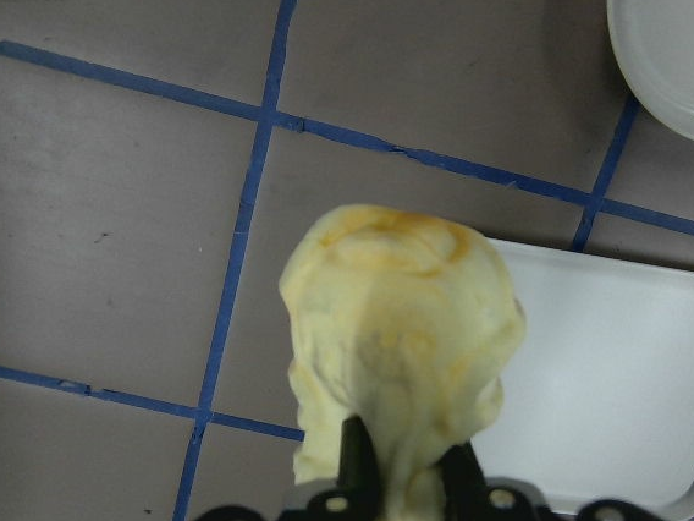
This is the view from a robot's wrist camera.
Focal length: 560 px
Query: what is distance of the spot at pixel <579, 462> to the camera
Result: 46.2 centimeters.
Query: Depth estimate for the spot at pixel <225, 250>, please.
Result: 40.8 centimeters.
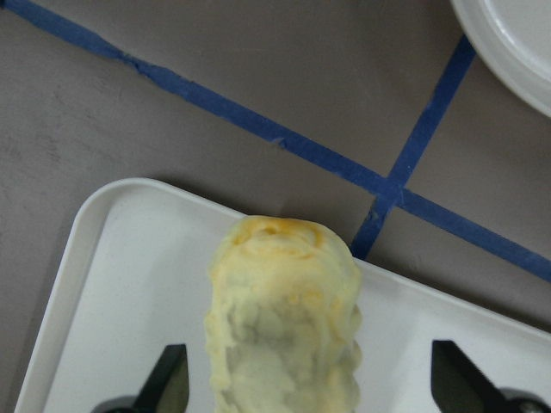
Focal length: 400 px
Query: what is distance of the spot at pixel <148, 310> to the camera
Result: 20.9 centimeters.
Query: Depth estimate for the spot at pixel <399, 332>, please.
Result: 20.6 centimeters.
